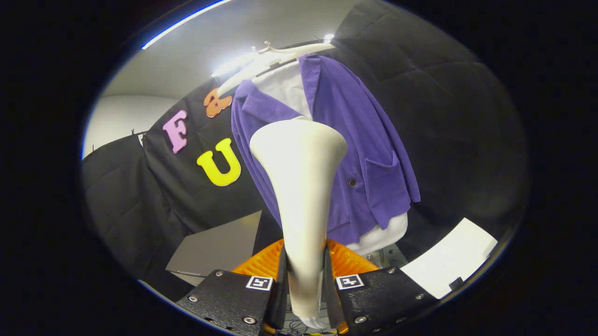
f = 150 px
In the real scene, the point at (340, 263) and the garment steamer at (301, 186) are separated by 7.5 cm, point to point.
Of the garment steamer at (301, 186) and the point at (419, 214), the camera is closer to the garment steamer at (301, 186).
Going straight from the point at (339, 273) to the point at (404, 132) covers 91.3 cm.
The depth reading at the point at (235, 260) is 30.6 cm.
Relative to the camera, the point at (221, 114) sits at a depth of 77.2 cm.
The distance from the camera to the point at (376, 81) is 65.7 cm.
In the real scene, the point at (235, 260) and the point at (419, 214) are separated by 115.0 cm, point to point.
